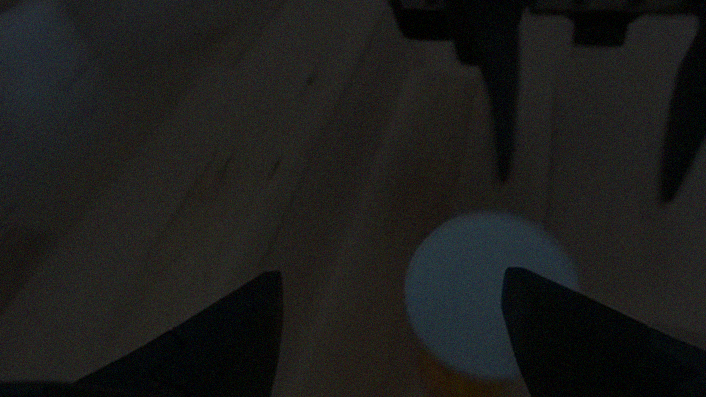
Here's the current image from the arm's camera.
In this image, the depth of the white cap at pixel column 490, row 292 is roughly 127mm.
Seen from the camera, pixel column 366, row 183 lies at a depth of 244mm.
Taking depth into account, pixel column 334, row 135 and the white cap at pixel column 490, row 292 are 161mm apart.
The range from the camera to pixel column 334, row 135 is 268mm.
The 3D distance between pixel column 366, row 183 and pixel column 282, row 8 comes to 190mm.
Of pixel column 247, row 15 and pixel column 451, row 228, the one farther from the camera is pixel column 247, row 15.
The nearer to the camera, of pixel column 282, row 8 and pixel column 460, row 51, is pixel column 460, row 51.
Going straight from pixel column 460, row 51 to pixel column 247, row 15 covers 204mm.
